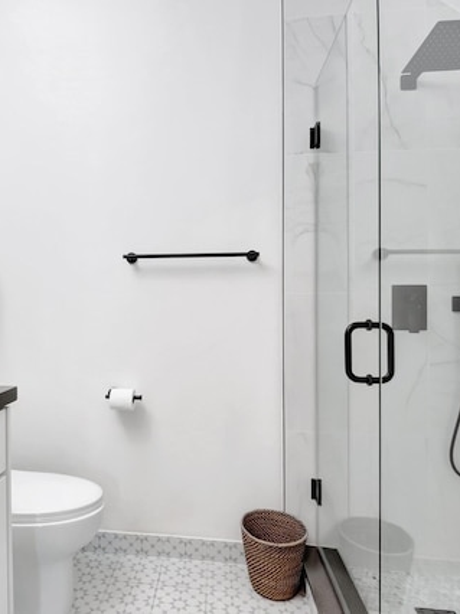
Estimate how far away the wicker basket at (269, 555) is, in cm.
162.4
